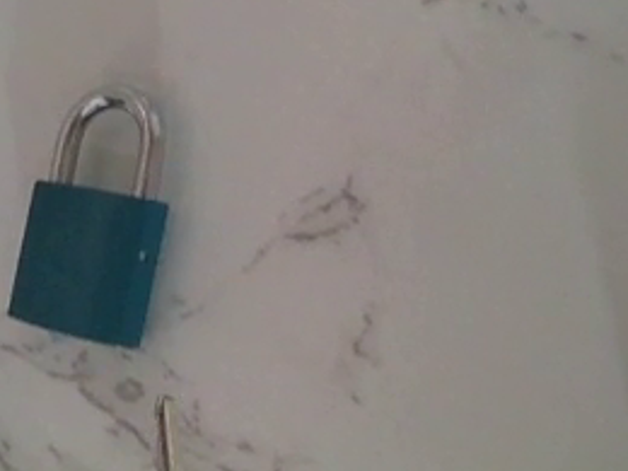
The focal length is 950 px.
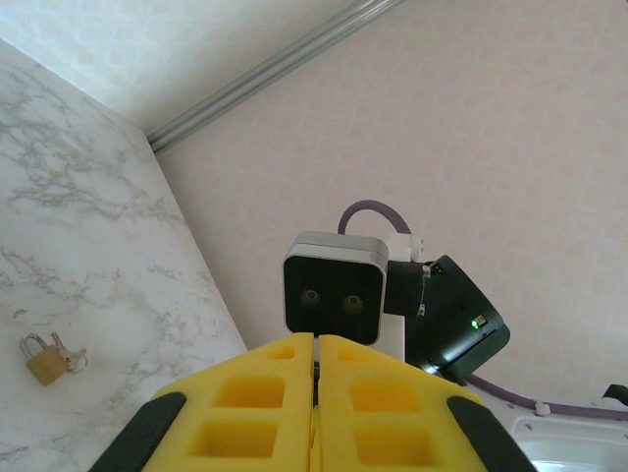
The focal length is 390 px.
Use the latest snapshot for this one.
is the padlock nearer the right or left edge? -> left
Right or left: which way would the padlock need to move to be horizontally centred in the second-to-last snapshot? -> right
